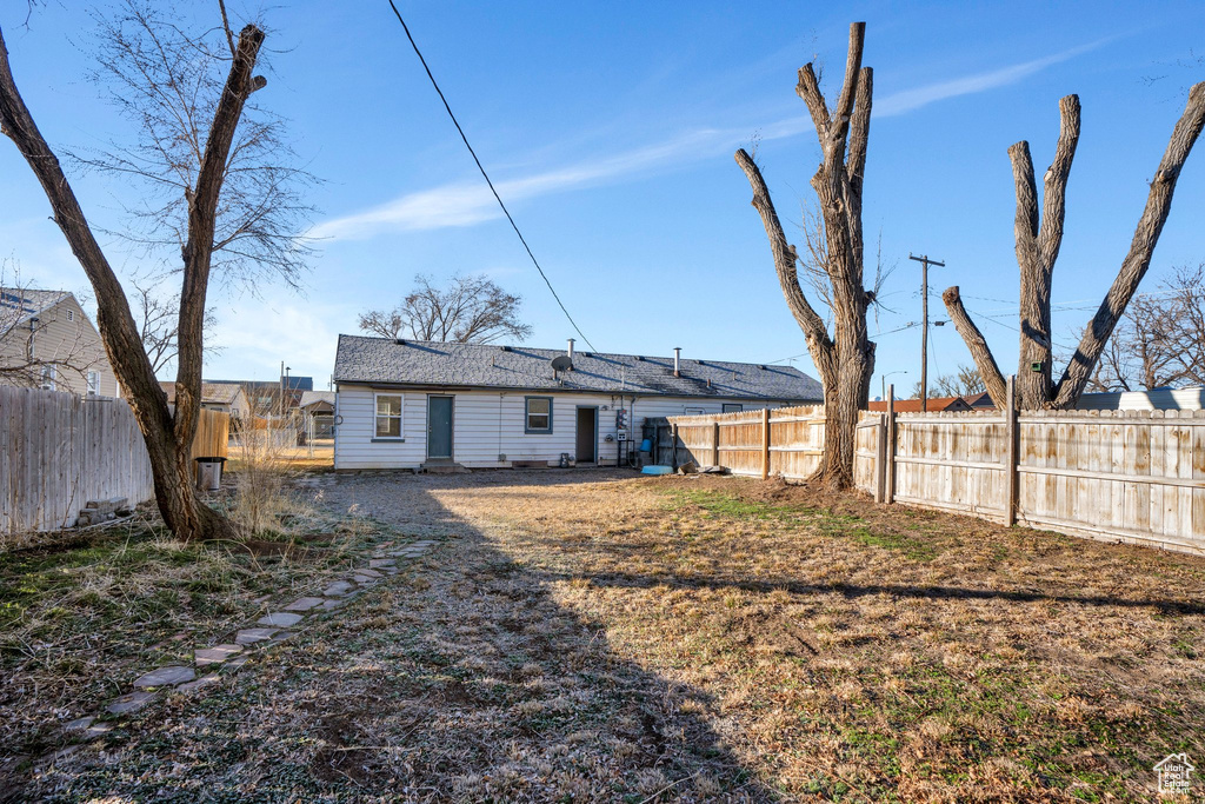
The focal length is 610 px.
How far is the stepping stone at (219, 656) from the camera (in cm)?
329.1
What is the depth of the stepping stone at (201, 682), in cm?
292.0
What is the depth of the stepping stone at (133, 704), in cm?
270.5
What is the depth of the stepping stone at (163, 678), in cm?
297.3
